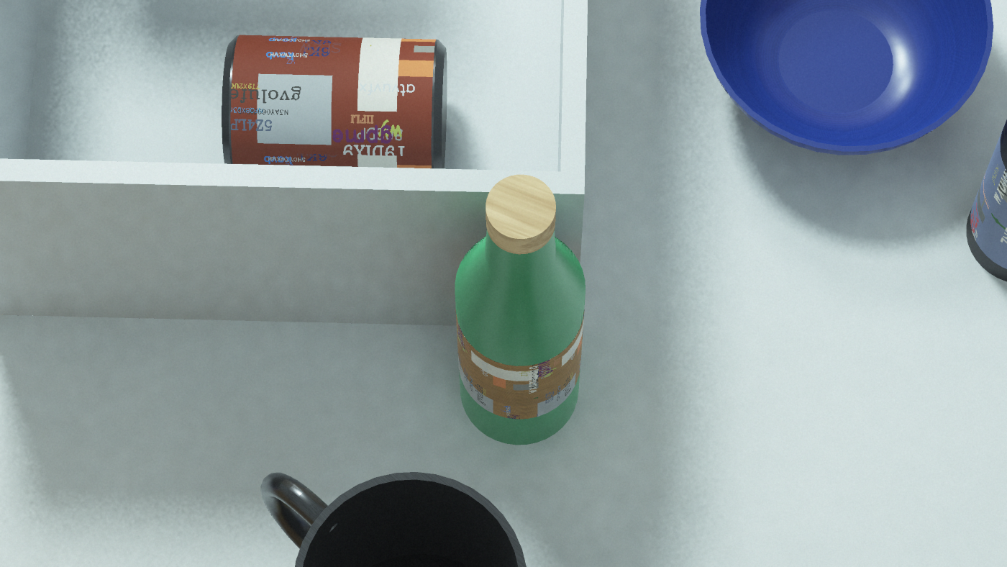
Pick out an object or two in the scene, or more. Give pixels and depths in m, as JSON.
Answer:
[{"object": "bowl", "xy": [848, 66], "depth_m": 1.433}, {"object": "bottle", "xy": [519, 318], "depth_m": 1.216}]

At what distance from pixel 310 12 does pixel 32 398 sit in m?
0.255

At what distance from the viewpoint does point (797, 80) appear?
1.430 m

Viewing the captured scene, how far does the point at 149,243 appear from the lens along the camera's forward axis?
129.3cm

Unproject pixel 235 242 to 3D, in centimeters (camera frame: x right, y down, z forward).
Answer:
(-12.7, -2.0, 128.8)

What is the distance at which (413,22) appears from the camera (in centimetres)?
144.5

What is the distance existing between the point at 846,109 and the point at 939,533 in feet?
0.765

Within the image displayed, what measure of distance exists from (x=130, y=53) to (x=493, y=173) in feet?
0.965

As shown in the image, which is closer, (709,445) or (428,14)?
(709,445)

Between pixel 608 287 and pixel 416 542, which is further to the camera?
pixel 608 287

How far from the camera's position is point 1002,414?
4.478 ft

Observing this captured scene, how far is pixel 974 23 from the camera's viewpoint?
140.2 centimetres

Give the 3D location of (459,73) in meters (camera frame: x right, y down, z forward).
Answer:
(-0.023, -0.111, 1.434)

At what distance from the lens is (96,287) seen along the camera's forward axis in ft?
4.420

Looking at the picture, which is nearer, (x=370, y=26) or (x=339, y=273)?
(x=339, y=273)

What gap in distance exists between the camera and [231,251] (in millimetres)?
1299

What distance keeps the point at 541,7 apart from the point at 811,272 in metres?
0.205

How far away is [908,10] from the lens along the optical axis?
143.8cm
